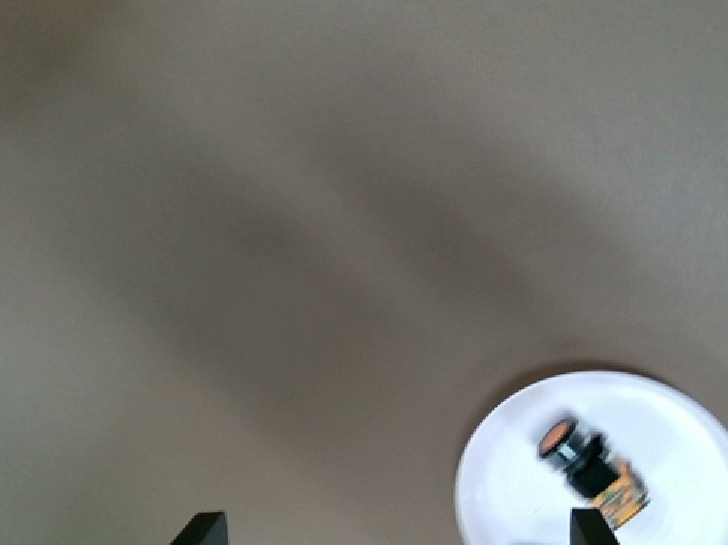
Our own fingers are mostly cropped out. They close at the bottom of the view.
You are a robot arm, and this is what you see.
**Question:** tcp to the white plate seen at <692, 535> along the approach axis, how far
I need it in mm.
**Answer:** ~194 mm

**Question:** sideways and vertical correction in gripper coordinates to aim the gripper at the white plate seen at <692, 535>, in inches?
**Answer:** right 7.0 in and down 4.3 in

